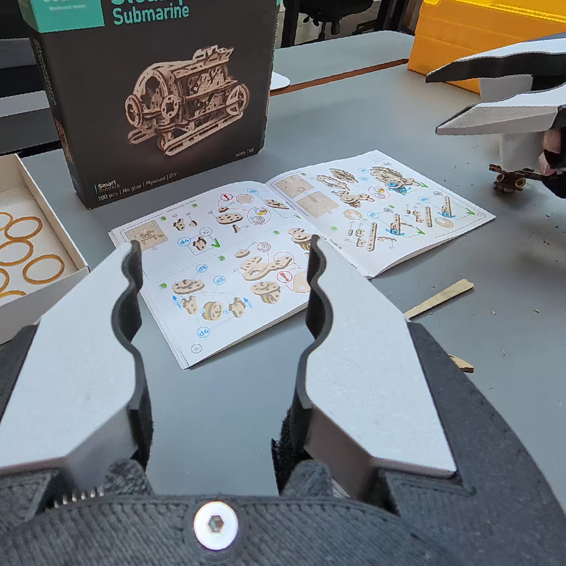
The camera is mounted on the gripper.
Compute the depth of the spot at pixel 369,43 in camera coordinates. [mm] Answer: I'd say 747 mm.
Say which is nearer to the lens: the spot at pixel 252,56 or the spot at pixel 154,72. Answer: The spot at pixel 154,72 is in front.
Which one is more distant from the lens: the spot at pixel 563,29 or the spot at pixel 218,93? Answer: Probably the spot at pixel 563,29.
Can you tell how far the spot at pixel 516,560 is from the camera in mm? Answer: I'd estimate 57 mm.
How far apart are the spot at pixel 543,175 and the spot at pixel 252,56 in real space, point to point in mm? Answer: Around 264 mm, point to point.
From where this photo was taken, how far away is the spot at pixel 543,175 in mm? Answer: Around 341 mm.
